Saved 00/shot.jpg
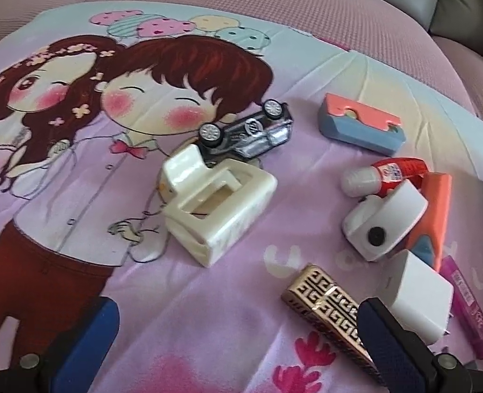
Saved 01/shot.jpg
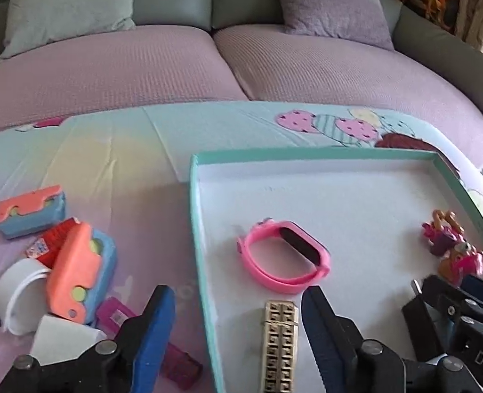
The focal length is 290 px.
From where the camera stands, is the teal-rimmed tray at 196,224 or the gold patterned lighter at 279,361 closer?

gold patterned lighter

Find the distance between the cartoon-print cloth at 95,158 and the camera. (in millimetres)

273

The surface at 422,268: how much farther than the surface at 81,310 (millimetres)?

60

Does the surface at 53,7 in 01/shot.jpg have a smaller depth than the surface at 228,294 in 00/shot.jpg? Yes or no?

no

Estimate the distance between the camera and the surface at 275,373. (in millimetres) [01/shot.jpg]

143

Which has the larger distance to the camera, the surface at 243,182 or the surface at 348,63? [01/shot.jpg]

surface at 348,63

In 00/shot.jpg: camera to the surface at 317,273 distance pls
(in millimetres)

134

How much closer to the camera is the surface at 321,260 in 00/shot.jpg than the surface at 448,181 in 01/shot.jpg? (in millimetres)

127

